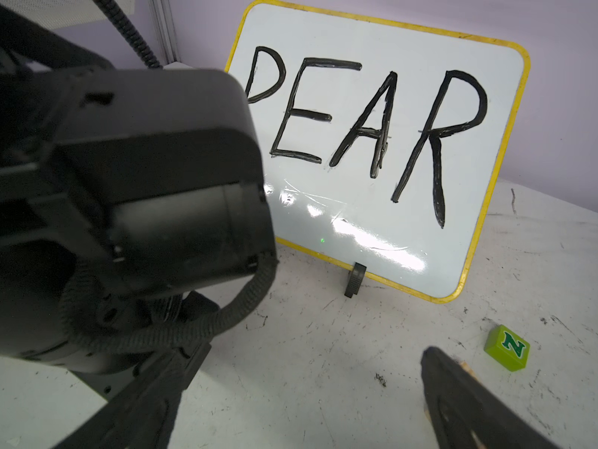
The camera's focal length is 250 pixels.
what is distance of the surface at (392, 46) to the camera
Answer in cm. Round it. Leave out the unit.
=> 30
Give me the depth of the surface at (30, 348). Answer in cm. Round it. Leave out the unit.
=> 9
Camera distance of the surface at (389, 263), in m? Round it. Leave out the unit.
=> 0.28
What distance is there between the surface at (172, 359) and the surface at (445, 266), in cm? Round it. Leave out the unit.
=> 27
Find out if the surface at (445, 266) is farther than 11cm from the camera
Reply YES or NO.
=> YES
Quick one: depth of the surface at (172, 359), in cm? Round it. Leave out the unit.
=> 9
